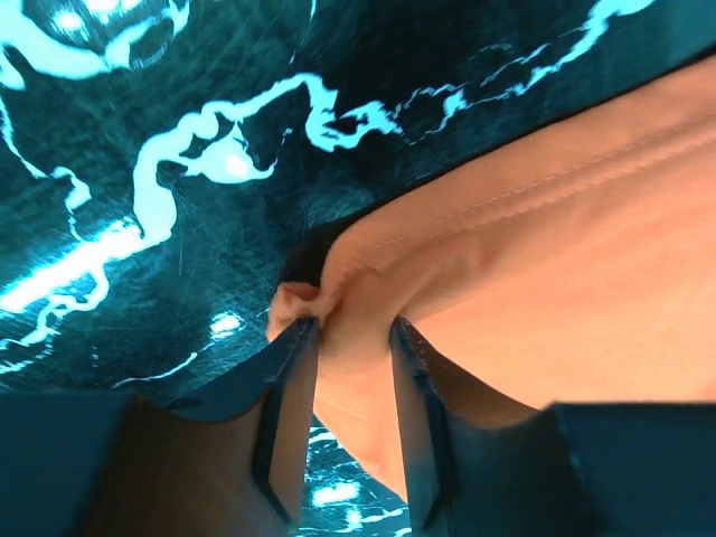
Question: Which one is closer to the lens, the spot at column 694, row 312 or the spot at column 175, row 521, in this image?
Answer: the spot at column 175, row 521

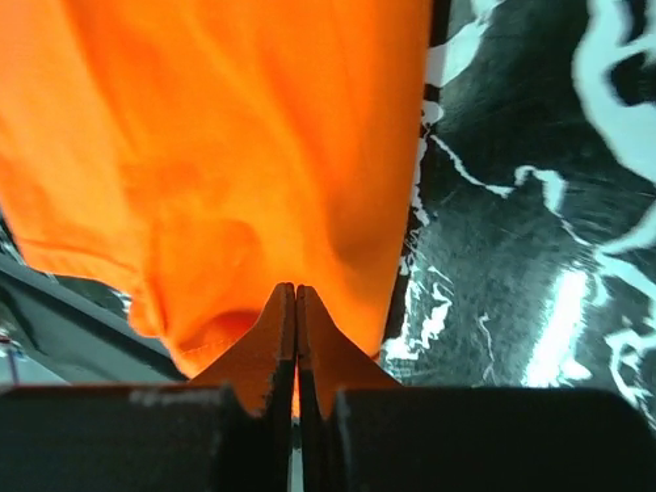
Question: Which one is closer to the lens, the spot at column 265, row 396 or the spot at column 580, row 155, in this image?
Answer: the spot at column 265, row 396

